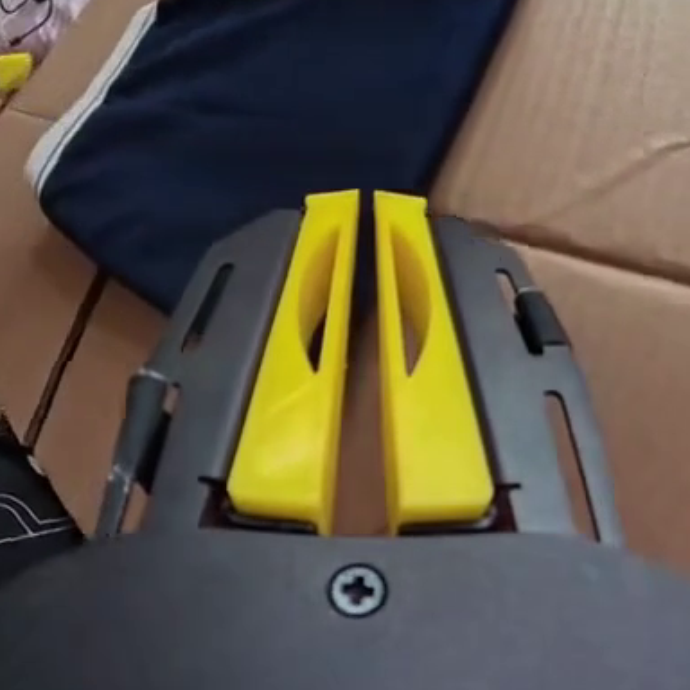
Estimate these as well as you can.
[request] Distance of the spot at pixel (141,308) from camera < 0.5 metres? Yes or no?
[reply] yes
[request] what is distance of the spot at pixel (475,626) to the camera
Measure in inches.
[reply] 2.0 inches
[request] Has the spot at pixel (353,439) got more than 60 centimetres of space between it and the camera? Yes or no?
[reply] no
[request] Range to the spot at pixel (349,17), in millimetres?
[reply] 311 millimetres
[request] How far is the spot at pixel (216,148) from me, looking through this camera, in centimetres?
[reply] 34.2 centimetres
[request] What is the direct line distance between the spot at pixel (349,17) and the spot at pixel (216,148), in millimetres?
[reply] 140 millimetres
